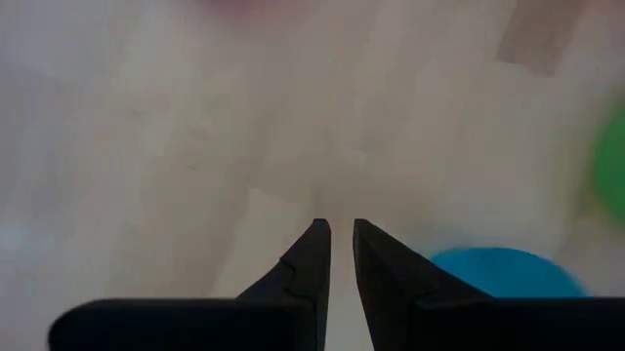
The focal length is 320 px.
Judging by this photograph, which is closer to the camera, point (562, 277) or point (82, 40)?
point (562, 277)

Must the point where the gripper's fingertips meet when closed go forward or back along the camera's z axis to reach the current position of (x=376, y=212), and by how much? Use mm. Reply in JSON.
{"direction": "forward", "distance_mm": 122}

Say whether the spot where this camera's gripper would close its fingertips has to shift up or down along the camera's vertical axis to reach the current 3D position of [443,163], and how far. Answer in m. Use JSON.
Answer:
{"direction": "up", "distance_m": 0.030}

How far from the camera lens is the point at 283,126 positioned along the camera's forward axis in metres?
0.238

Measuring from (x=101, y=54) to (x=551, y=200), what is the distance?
0.358m

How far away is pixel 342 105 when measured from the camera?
0.233 meters

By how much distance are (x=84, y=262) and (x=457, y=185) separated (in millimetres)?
299

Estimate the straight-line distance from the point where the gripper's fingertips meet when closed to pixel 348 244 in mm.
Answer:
129

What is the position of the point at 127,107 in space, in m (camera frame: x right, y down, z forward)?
(-0.149, -0.057, 0.250)

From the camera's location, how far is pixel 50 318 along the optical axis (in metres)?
0.260

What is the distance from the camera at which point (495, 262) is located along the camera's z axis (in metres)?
0.222

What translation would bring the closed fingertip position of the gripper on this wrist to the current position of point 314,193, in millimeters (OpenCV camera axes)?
(-10, -8, 127)

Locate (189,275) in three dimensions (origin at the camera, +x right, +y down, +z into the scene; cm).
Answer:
(-9.8, 7.6, 24.7)

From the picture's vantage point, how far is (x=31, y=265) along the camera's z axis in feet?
0.856

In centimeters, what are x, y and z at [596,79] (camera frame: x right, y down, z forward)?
(19.3, -6.8, 21.5)

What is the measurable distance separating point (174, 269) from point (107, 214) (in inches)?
2.80

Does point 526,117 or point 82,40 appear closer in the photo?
point 526,117

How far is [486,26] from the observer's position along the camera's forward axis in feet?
0.727

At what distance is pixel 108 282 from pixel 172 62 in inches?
7.24

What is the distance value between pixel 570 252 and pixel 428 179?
0.110 m

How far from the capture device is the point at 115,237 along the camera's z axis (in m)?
0.253

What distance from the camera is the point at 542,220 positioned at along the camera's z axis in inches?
8.66

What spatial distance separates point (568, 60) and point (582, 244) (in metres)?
0.128

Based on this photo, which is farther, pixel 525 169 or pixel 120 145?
pixel 120 145

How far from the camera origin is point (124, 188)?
25.2cm
